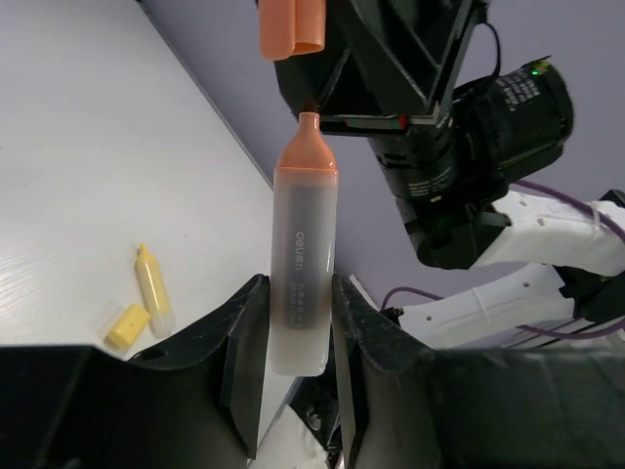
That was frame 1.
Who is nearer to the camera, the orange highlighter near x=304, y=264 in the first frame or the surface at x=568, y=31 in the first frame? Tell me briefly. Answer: The orange highlighter near x=304, y=264 in the first frame is closer to the camera.
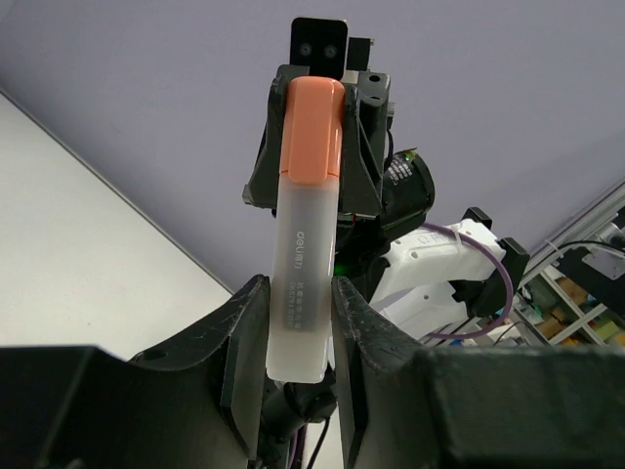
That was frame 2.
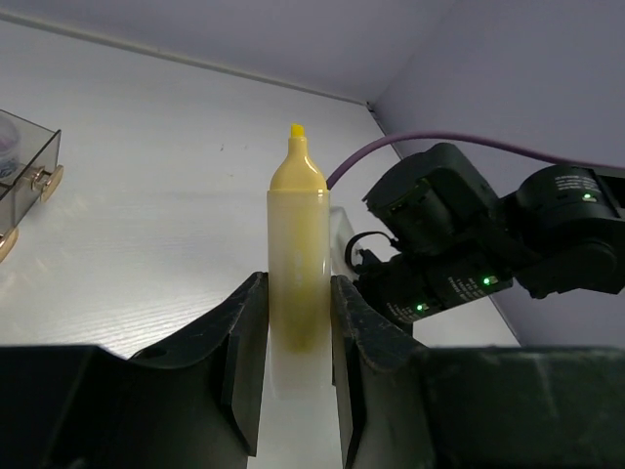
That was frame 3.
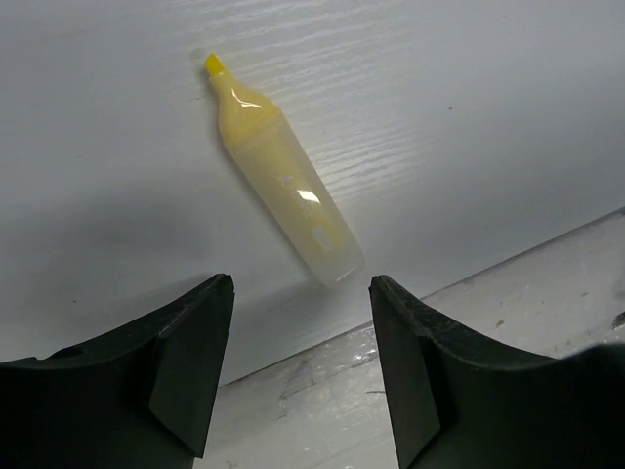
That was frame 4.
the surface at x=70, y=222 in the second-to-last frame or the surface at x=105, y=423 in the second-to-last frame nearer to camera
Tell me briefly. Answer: Should be the surface at x=105, y=423 in the second-to-last frame.
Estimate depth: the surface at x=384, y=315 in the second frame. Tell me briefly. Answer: 51.3 cm, roughly.
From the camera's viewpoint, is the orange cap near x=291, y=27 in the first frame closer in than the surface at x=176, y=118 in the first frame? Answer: yes
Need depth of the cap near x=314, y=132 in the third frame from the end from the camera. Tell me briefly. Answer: Roughly 14.2 cm.
